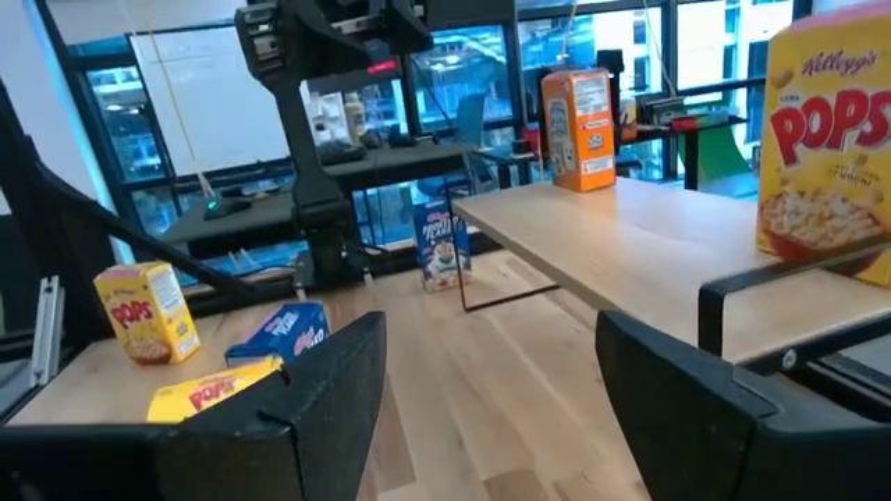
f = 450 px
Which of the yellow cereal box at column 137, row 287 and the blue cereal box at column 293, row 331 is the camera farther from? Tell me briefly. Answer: The yellow cereal box lies farther out.
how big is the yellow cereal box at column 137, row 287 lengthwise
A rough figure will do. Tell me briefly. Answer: 128 millimeters.
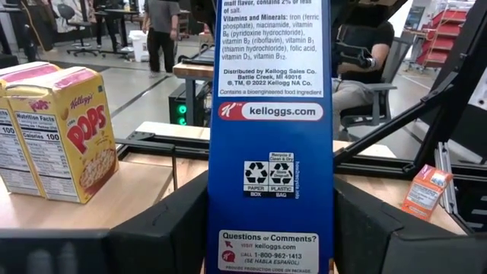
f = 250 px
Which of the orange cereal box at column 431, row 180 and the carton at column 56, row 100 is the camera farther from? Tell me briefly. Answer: The orange cereal box lies farther out.
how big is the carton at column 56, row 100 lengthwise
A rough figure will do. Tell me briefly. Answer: 129 millimeters.
